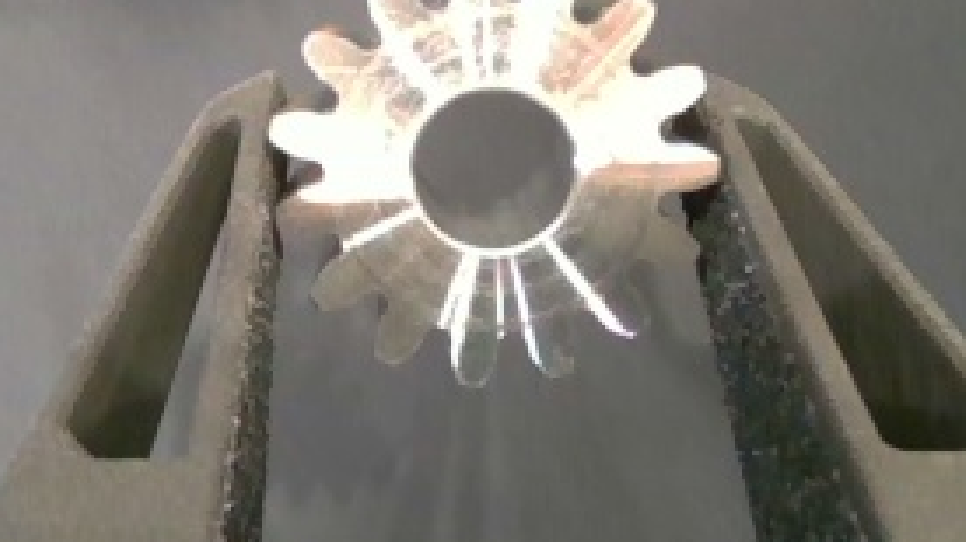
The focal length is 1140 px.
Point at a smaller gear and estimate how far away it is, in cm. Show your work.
Position in the image: (477, 43)
Endpoints: (289, 203), (663, 128)
Size in the image = sqrt((663 - 289)**2 + (203 - 128)**2) = 381 px
Real size ~ 3.5 cm
Depth = focal length * real size / size in the image = 1140 * 3.5 / 381 = 10.5 cm
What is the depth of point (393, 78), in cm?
10.4
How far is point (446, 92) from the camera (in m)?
0.103
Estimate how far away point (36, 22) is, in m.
0.215
